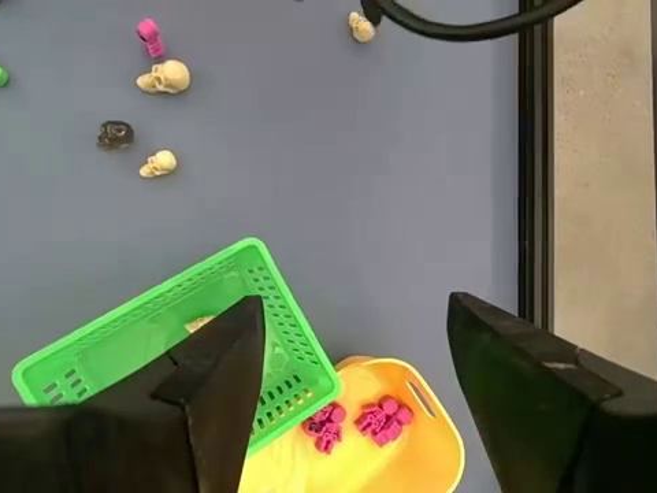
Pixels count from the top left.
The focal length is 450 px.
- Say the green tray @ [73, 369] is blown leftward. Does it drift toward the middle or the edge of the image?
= the edge
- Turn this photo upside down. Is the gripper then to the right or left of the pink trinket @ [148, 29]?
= left
